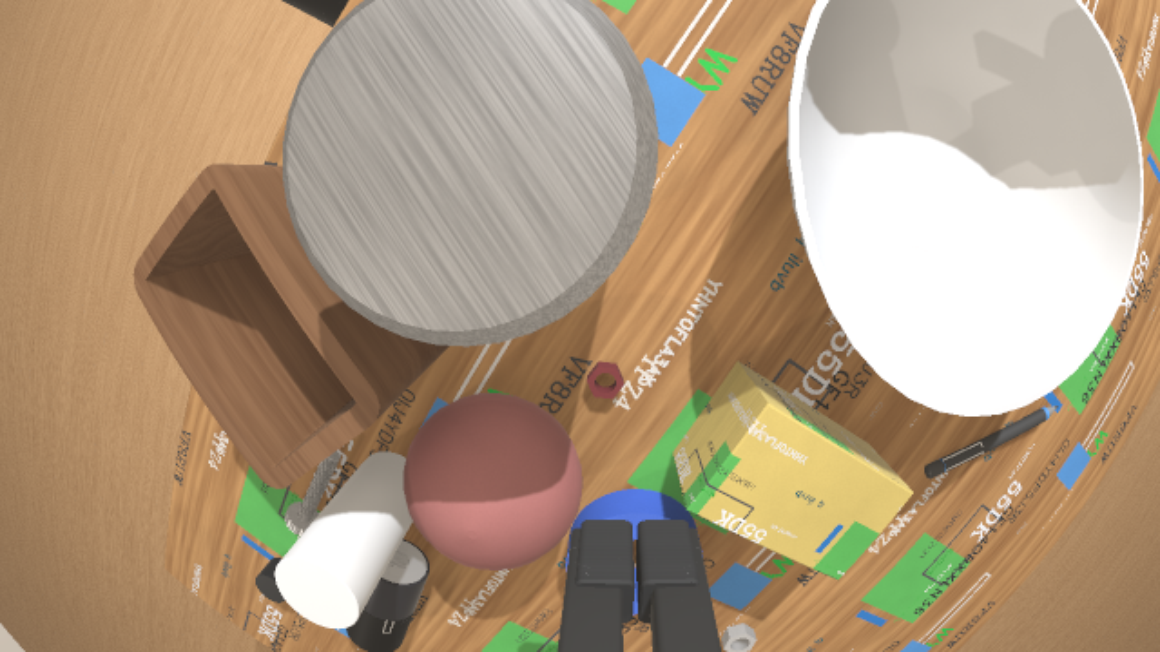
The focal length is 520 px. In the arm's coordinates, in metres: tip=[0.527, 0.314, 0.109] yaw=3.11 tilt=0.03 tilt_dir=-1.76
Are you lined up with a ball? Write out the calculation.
Ball: at (492, 480)
Going straight down, the gripper lands at: (622, 375)
Offset right in the picture ~ -0.042 m
Offset up in the picture ~ -0.013 m
Picture right, in the arm's axes = (cos(yaw), sin(yaw)) = (cos(3.11), sin(3.11)) = (-1.000, 0.032)
Picture up, in the arm's axes = (-sin(yaw), cos(yaw)) = (-0.032, -1.000)
Move = offset right * picture right + offset up * picture up = -0.042 * (-1.000, 0.032) + (-0.013) * (-0.032, -1.000) = (0.042, 0.012) m
Goal = tip + move = (0.527, 0.314) + (0.042, 0.012) = (0.569, 0.326) m
Distance to move = sqrt(0.042**2 + 0.012**2) = 0.044 m
Lined up (within 0.02 m)? 0.044 >= 0.02, so no
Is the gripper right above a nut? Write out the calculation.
Nut: at (608, 390)
Going straight down, the gripper lands at: (622, 375)
Offset right in the picture ~ -0.006 m
Offset up in the picture ~ -0.005 m
Picture right, in the arm's axes = (cos(yaw), sin(yaw)) = (cos(3.11), sin(3.11)) = (-1.000, 0.032)
Picture up, in the arm's axes = (-sin(yaw), cos(yaw)) = (-0.032, -1.000)
Move = offset right * picture right + offset up * picture up = -0.006 * (-1.000, 0.032) + (-0.005) * (-0.032, -1.000) = (0.006, 0.005) m
Goal = tip + move = (0.527, 0.314) + (0.006, 0.005) = (0.533, 0.319) m
Distance to move = sqrt(0.006**2 + 0.005**2) = 0.008 m
Lined up (within 0.02 m)? 0.008 < 0.02, so yes
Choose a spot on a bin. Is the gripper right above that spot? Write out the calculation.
Bin: at (260, 334)
Going straight down, the gripper lands at: (622, 375)
Offset right in the picture ~ -0.137 m
Offset up in the picture ~ 0.026 m
Picture right, in the arm's axes = (cos(yaw), sin(yaw)) = (cos(3.11), sin(3.11)) = (-1.000, 0.032)
Picture up, in the arm's axes = (-sin(yaw), cos(yaw)) = (-0.032, -1.000)
Move = offset right * picture right + offset up * picture up = -0.137 * (-1.000, 0.032) + 0.026 * (-0.032, -1.000) = (0.136, -0.030) m
Goal = tip + move = (0.527, 0.314) + (0.136, -0.030) = (0.663, 0.284) m
Distance to move = sqrt(0.136**2 + (-0.030)**2) = 0.139 m
Lined up (within 0.02 m)? 0.139 >= 0.02, so no
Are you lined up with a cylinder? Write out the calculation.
Cylinder: at (348, 546)
Going straight down, the gripper lands at: (622, 375)
Offset right in the picture ~ -0.096 m
Offset up in the picture ~ -0.043 m
Picture right, in the arm's axes = (cos(yaw), sin(yaw)) = (cos(3.11), sin(3.11)) = (-1.000, 0.032)
Picture up, in the arm's axes = (-sin(yaw), cos(yaw)) = (-0.032, -1.000)
Move = offset right * picture right + offset up * picture up = -0.096 * (-1.000, 0.032) + (-0.043) * (-0.032, -1.000) = (0.097, 0.040) m
Goal = tip + move = (0.527, 0.314) + (0.097, 0.040) = (0.624, 0.354) m
Distance to move = sqrt(0.097**2 + 0.040**2) = 0.105 m
Lined up (within 0.02 m)? 0.105 >= 0.02, so no
